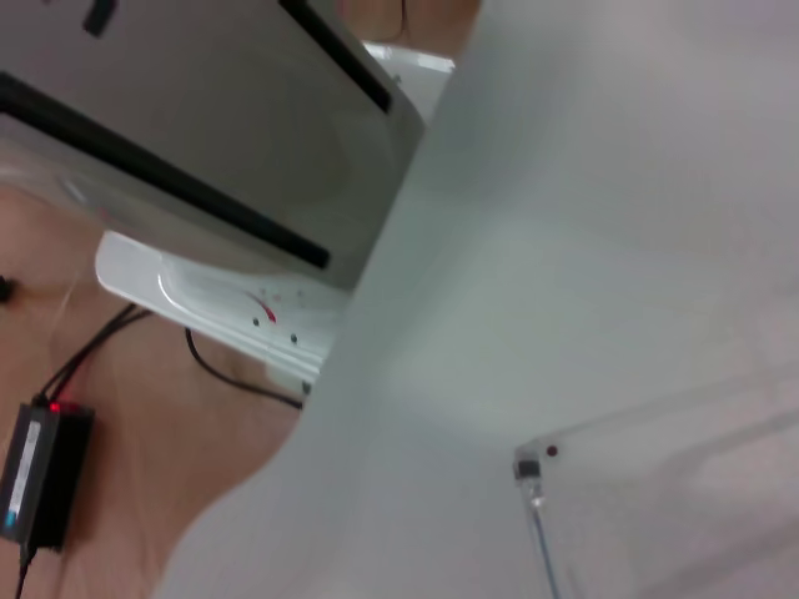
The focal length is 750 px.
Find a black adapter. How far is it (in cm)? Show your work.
Pixel: (38, 481)
Edges: (23, 547), (59, 403)
Span in the image = √((59 − 23)² + (547 − 403)²) = 148 px
True span ≈ 21.0 cm
Depth = focal length × true span / span in the image = 750 × 21.0 / 148 = 106.4 cm
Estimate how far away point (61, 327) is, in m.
1.23
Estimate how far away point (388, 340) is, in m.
0.25
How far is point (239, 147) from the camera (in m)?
0.50
